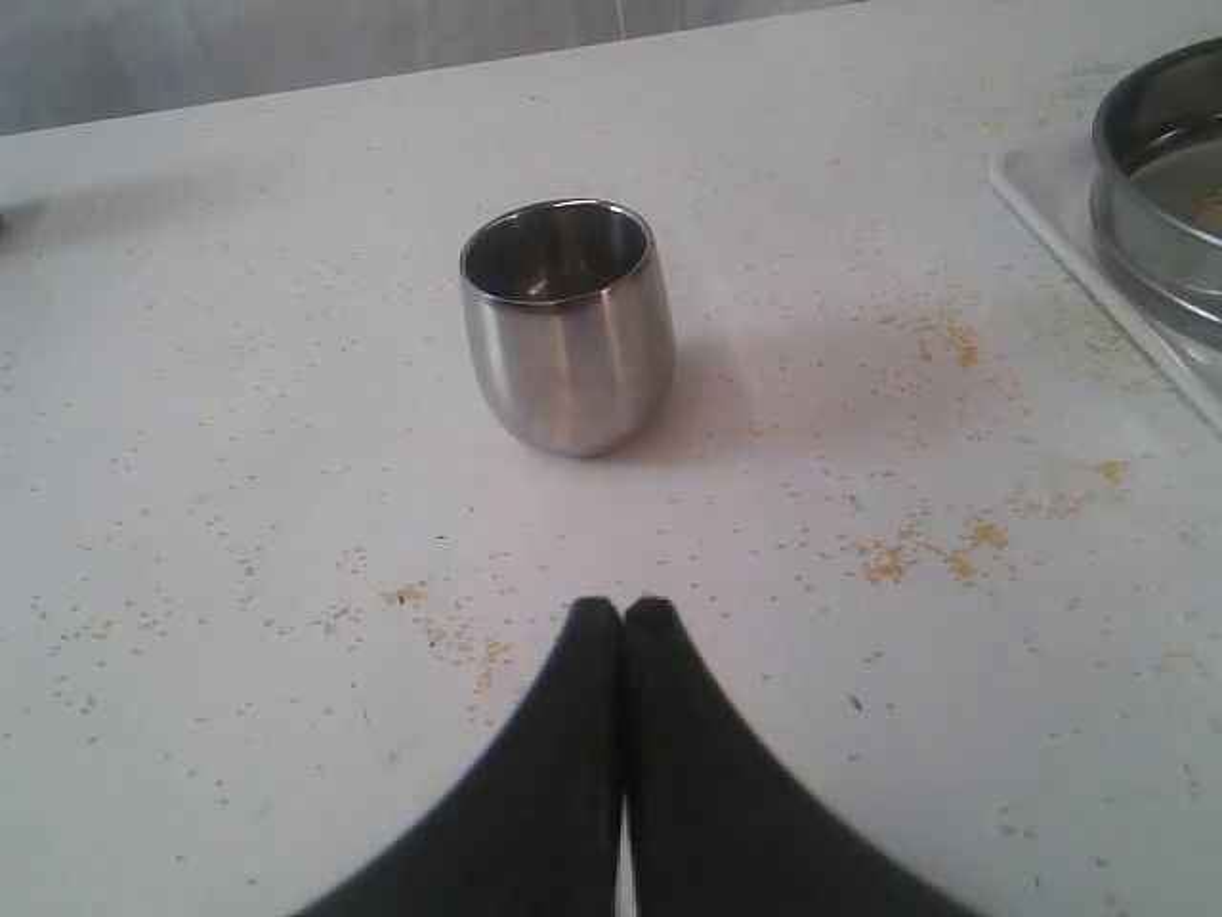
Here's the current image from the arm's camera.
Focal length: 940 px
Input: Judging by the image, how wide do you think the small steel cup is? Say it as you would aloud.
Output: Seven centimetres.
Input: Any idea how far the white tray at [1041, 180] is from the small steel cup at [569, 333]? Say it as you would aloud.
Output: Twenty-nine centimetres.
